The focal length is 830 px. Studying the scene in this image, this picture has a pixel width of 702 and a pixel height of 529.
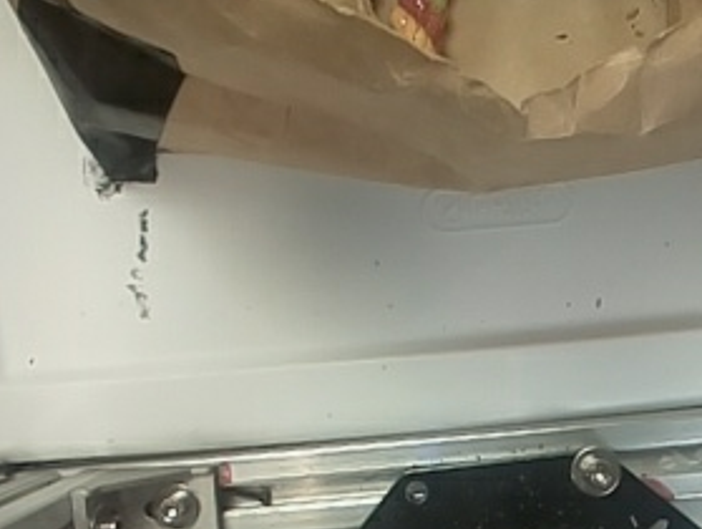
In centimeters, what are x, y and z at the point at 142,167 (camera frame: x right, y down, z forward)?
(-7.2, -3.3, 29.8)

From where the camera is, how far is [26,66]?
0.316 m

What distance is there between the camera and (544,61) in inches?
11.42

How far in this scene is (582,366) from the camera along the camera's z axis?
276mm

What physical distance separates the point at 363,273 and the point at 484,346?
4.9 centimetres

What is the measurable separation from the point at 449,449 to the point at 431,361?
0.101ft

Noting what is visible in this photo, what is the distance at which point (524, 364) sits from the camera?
0.914 feet

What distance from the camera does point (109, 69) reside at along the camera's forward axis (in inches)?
8.22

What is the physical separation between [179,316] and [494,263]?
4.36 inches

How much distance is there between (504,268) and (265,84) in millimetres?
126

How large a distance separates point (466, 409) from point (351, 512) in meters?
0.053

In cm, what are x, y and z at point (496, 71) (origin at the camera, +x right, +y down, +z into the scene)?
(5.0, -6.6, 29.1)

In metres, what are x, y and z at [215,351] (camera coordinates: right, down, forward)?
(-0.047, 0.030, 0.292)

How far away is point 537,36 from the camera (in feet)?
0.957

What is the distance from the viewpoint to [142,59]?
198 mm

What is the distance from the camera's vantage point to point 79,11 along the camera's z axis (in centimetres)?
18.8

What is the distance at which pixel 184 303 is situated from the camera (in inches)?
11.63
